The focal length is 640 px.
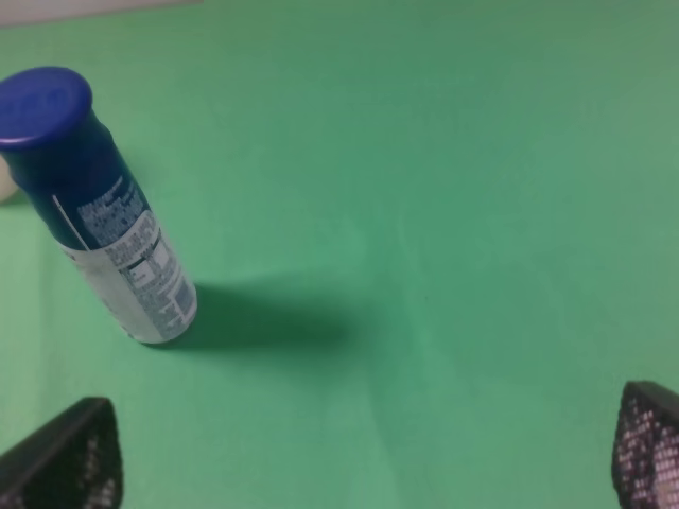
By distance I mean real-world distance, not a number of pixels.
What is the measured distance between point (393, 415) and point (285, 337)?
0.083 m

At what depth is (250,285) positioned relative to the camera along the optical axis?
42.3 centimetres

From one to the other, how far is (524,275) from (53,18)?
51.9 centimetres

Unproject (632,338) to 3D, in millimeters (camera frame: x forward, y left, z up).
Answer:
(372, -170, -46)

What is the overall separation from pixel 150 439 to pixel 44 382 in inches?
3.30

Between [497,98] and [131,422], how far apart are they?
0.359 metres

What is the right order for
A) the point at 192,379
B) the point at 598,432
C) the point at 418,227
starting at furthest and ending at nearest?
the point at 418,227, the point at 192,379, the point at 598,432

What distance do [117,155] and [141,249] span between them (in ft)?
0.180

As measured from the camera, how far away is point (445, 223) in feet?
1.438

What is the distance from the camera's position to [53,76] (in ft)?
0.922

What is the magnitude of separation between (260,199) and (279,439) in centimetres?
18.4

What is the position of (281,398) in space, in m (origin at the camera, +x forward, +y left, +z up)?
(0.372, 0.032, -0.081)

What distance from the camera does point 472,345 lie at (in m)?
0.380

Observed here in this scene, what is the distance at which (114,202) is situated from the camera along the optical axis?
0.989 feet

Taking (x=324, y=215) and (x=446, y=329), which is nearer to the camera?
(x=446, y=329)

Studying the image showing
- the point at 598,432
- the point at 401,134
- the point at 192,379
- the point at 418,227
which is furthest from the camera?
the point at 401,134

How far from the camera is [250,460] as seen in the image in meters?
0.351

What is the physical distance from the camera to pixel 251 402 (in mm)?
372

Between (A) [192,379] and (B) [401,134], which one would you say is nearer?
(A) [192,379]

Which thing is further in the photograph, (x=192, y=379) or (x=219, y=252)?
(x=219, y=252)

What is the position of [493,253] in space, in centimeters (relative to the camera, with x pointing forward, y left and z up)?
(41.8, -10.2, 0.3)

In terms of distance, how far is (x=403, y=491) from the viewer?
0.333 m

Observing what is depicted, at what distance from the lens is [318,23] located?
0.596 metres
